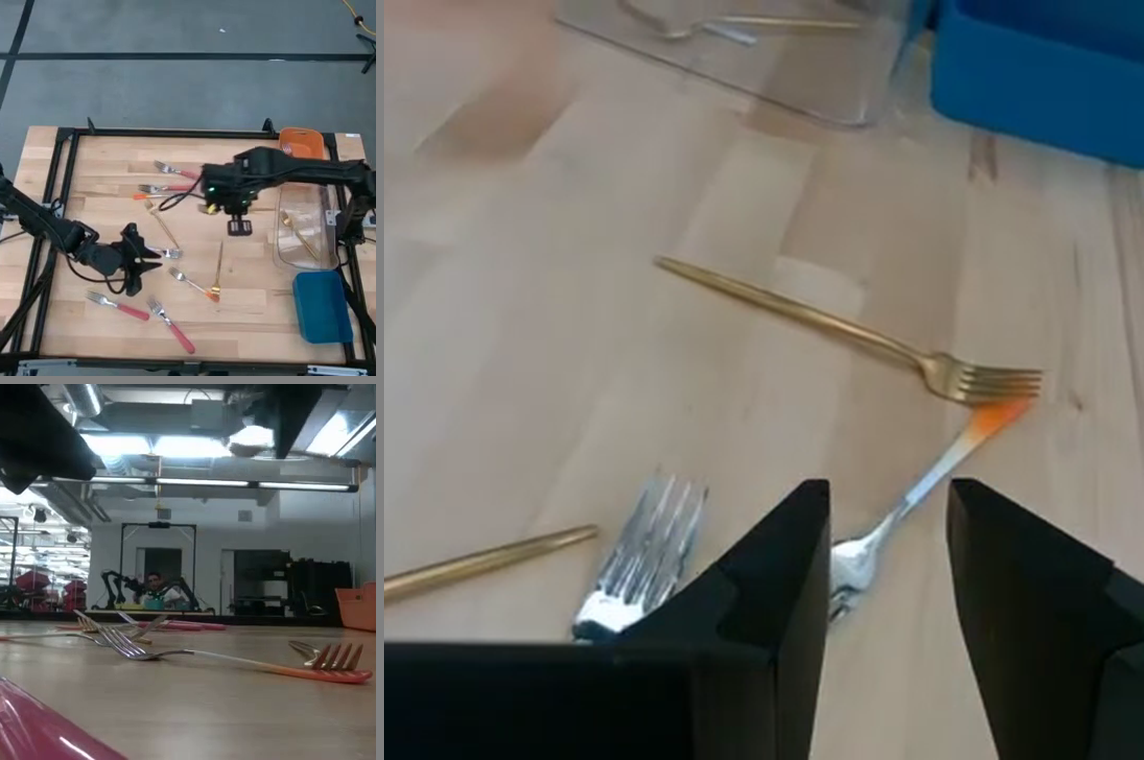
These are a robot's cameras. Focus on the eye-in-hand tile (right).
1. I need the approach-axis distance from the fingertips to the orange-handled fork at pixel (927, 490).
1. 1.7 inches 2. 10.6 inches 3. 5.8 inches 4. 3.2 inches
3.
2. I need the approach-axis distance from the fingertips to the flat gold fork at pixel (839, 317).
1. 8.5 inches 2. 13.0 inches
1.
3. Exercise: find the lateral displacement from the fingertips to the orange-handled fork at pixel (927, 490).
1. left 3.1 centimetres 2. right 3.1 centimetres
2.
